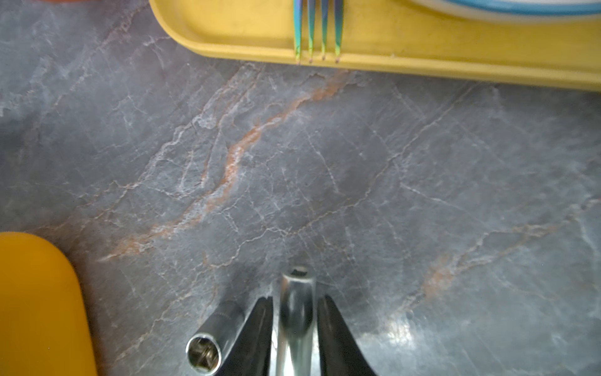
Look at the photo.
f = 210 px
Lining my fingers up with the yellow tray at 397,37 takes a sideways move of 0.045 m right.
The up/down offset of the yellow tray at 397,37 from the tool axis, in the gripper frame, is 0.102 m up.
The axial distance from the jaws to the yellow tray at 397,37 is 0.050 m.
